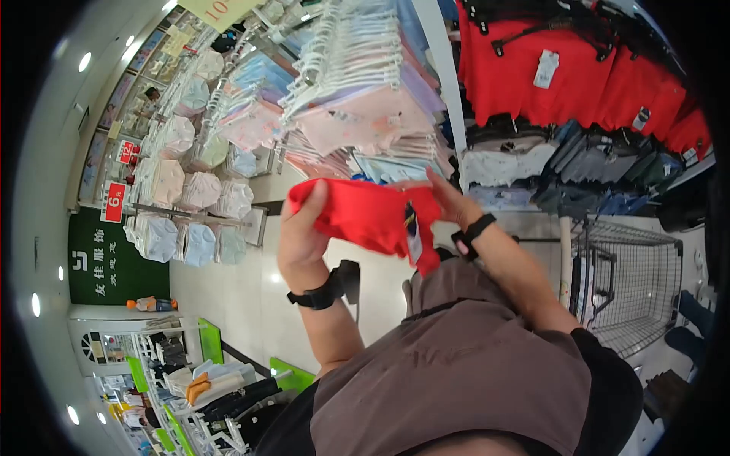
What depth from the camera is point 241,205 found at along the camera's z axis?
1.736 meters

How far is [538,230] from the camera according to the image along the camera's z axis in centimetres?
115.4

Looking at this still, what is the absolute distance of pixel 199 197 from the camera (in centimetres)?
139.7

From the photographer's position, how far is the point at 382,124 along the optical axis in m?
0.494

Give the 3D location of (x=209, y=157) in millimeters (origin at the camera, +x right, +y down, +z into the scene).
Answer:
(-1237, -596, 1434)

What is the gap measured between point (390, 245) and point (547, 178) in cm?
103.1

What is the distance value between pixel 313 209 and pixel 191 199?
172.2 cm

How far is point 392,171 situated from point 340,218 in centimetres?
56.8

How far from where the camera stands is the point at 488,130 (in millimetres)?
584

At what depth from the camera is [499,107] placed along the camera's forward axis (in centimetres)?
42.1

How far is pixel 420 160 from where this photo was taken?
0.677 m

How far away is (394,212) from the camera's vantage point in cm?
24.3

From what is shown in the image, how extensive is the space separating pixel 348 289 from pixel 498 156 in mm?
576

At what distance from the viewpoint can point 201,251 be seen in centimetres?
142.6

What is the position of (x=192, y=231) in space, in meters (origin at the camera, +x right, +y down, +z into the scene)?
(-1.288, -0.024, 1.358)

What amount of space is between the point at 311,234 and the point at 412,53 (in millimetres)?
475

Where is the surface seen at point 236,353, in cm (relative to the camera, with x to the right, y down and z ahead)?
(-158.7, 144.0, 221.8)
